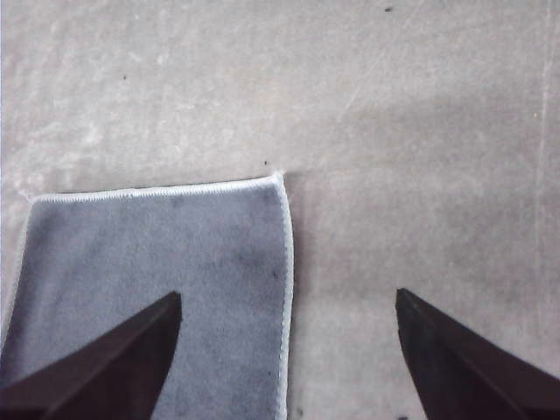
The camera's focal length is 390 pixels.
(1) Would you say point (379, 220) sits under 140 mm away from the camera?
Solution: no
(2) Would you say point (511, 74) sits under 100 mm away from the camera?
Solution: no
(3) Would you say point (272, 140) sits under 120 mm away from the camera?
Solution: no
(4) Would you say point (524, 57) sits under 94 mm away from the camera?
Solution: no
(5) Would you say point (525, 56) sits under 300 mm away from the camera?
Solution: yes
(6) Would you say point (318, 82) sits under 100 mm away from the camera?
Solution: no
